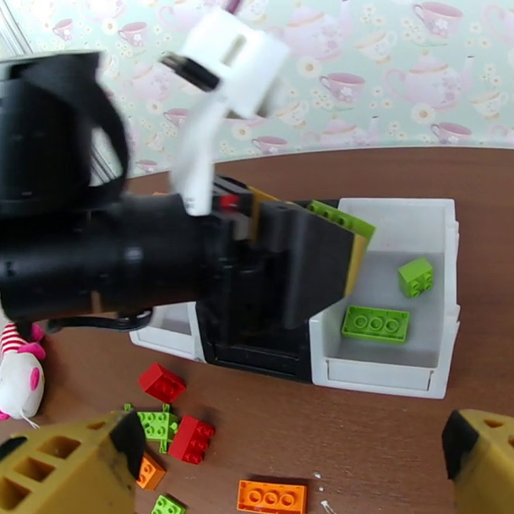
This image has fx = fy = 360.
After going 0.15 m forward, am I still short of the orange brick seen at (256, 496)?
(A) Yes
(B) No
(B) No
Please report the left/right offset of the orange brick seen at (256, 496) from the gripper.
(A) right 0.04 m
(B) left 0.04 m
(B) left 0.04 m
Before grasping, in my camera's picture, do I need to go up or down to point straight at the orange brick seen at (256, 496)?
(A) up
(B) down
(B) down
